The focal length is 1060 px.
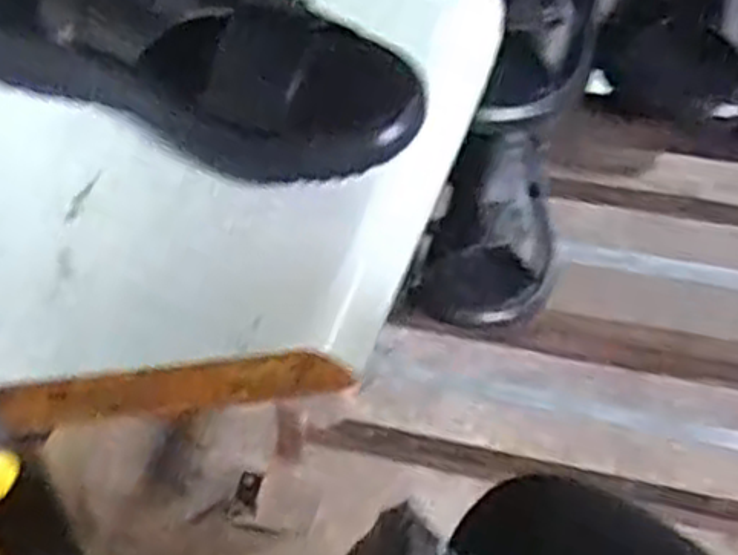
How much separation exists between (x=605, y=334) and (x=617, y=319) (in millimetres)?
18

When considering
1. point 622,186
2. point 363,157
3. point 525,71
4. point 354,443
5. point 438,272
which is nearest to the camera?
point 363,157

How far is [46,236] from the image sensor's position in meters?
0.53

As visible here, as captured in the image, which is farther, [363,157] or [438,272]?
[438,272]

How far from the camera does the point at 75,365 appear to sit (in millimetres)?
475

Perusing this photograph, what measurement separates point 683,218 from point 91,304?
28.63 inches

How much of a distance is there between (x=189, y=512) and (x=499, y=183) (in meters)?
0.64

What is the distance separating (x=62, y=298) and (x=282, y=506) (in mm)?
779

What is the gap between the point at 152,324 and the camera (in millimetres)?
507

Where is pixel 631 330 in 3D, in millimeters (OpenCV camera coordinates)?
(228, 47, 948)

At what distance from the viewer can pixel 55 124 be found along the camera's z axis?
22.96 inches

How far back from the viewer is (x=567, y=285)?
96.0 cm

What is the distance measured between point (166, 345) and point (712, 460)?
1.00 m

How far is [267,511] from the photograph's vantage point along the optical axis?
4.032ft

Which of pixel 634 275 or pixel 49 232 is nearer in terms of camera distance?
pixel 49 232

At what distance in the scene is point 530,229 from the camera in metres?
0.96

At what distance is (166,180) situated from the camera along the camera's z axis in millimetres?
547

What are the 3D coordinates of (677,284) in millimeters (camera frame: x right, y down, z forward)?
(276, 7, 982)

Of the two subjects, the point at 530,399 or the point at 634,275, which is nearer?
the point at 634,275

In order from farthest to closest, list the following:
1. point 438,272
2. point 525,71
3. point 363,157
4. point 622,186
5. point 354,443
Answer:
1. point 354,443
2. point 622,186
3. point 438,272
4. point 525,71
5. point 363,157

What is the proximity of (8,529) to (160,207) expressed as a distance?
2.266 feet

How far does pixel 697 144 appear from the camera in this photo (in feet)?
2.49

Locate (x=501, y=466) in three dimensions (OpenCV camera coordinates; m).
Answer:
(0.145, 0.208, 1.170)
